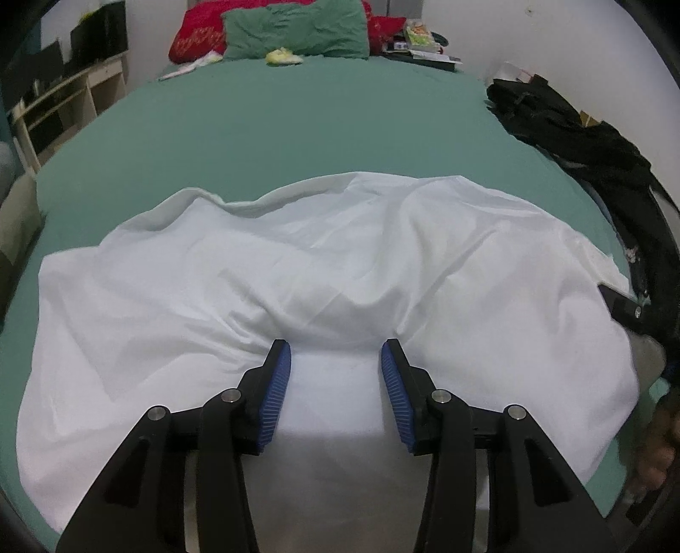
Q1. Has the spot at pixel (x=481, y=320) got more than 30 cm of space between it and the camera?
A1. No.

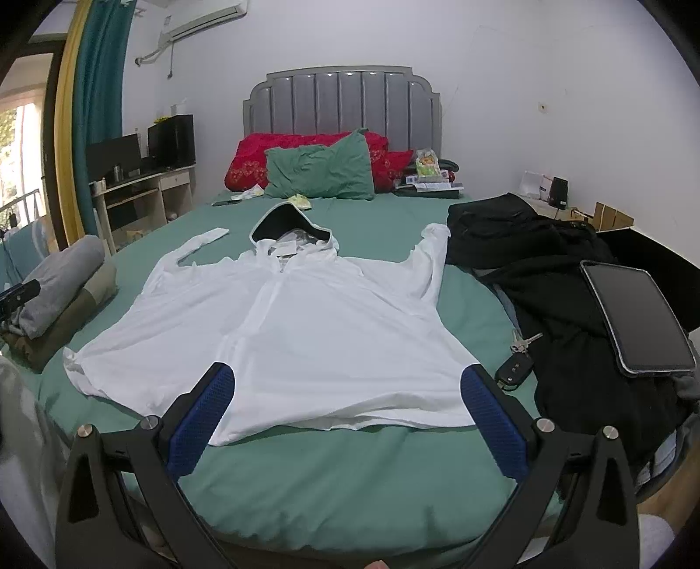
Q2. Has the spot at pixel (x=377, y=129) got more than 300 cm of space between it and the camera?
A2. No.

